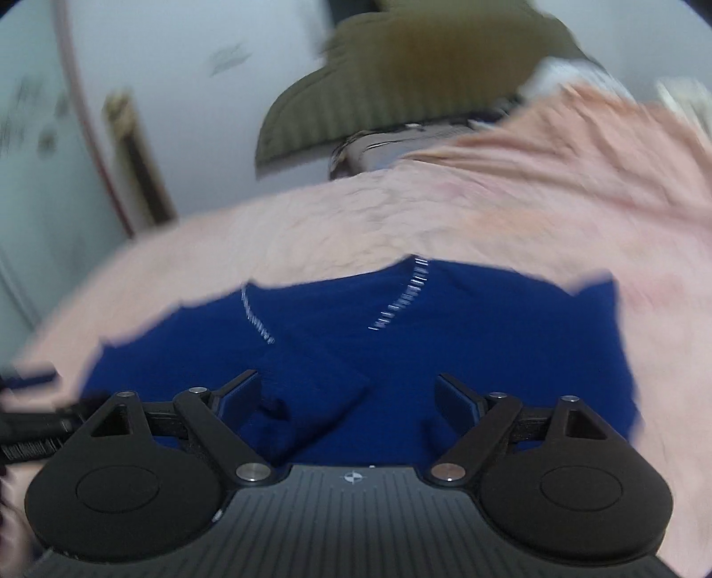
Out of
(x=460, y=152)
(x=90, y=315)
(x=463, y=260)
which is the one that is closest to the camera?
(x=463, y=260)

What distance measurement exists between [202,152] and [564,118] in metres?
1.353

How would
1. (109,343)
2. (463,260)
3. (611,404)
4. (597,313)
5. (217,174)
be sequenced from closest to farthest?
(611,404) → (597,313) → (463,260) → (109,343) → (217,174)

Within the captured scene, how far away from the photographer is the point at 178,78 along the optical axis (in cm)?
105.2

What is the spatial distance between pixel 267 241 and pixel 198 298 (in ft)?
0.437

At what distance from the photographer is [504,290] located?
23.8cm

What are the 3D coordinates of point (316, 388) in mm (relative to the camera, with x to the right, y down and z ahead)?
(-23, 58, 208)

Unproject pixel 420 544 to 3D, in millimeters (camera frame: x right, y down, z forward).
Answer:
(10, 37, 39)

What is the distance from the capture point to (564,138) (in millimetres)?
466

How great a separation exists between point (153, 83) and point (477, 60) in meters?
1.451

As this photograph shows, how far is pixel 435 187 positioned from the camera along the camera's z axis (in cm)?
47.0

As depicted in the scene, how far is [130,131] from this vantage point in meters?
0.932

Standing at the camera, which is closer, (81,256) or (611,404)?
(611,404)

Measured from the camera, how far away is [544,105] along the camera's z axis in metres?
0.536

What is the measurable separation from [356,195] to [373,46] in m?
1.040

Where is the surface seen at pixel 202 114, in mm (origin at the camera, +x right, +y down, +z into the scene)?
(-644, -792, 1162)

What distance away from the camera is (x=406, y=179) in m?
0.532

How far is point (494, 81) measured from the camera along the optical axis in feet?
3.914

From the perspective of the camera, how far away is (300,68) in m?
1.132

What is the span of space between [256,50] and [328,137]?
515mm

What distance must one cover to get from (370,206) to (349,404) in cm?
33.9

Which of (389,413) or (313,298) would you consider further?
(313,298)

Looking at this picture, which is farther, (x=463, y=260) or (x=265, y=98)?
(x=265, y=98)
